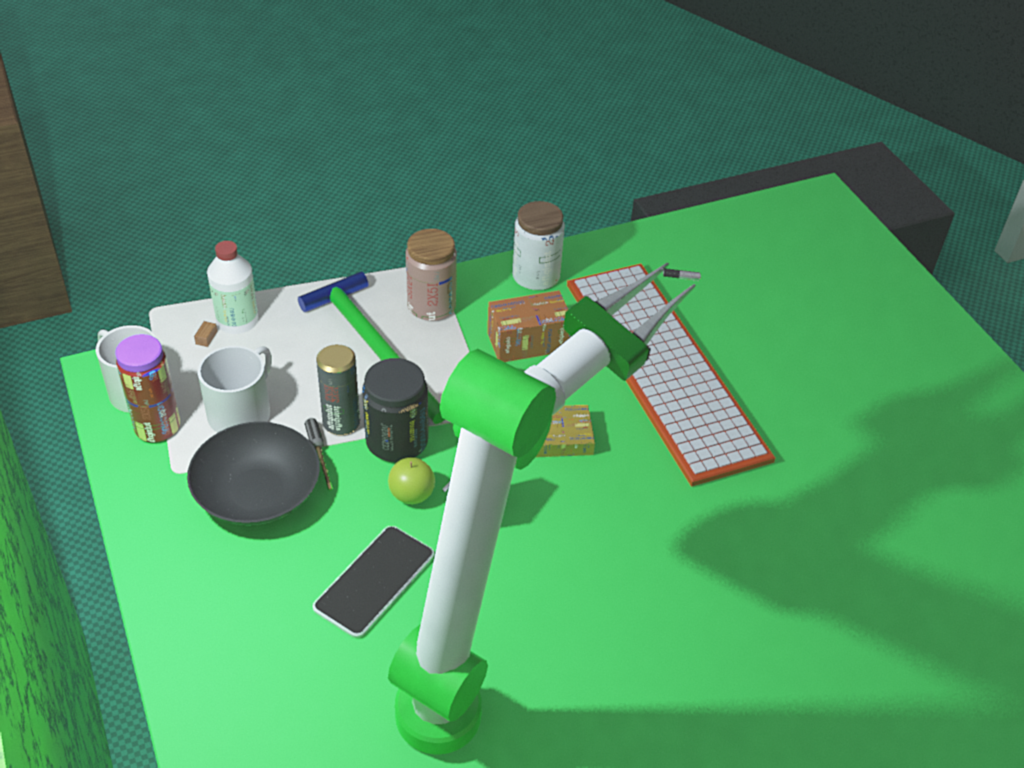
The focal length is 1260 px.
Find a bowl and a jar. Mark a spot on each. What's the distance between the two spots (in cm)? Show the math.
Bowl: pixel (253, 472), depth ~ 170.2 cm
Jar: pixel (538, 245), depth ~ 191.6 cm
Offset across the image ~ 51.0 cm
Depth offset = 191.6 - 170.2 = 21.4 cm
Total distance = sqrt(offset across the image**2 + depth offset**2) = sqrt(51.0**2 + 21.4**2) = 55.3 cm
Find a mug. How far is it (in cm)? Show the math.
Pixel: (234, 376)
Opposite edges: (231, 346), (246, 422)
Size in the image = sqrt((246 - 231)**2 + (422 - 346)**2) = 77 px
True size ~ 11.0 cm
Distance from the camera = focal length * true size / size in the image = 1260 * 11.0 / 77 = 180.0 cm
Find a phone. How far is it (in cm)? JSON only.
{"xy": [373, 581], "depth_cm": 158.6}
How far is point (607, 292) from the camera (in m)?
1.970
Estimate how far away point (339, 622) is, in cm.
154.3
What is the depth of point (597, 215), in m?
3.250
